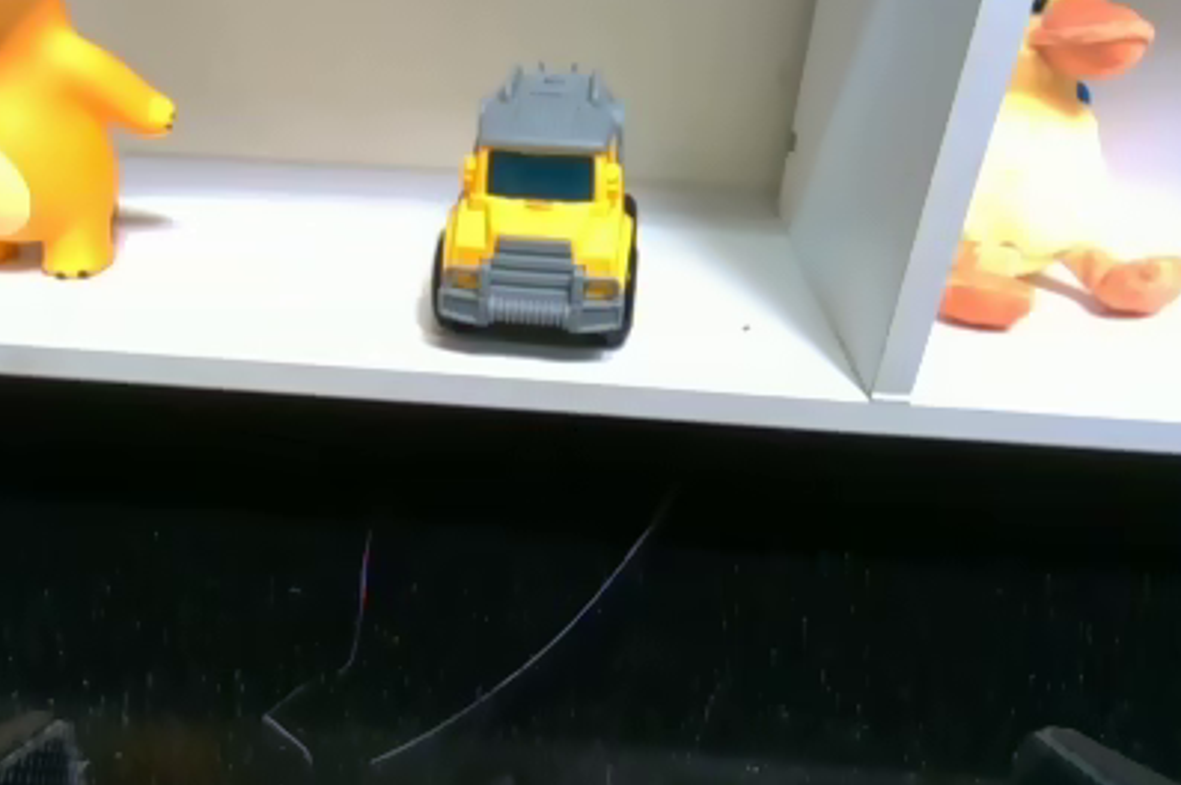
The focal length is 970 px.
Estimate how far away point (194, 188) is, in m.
0.42
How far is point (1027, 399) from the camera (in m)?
0.30
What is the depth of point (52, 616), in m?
0.33
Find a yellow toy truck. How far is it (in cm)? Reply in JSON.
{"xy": [536, 263], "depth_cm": 28.1}
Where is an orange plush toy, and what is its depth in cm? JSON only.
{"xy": [19, 90], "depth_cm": 30.9}
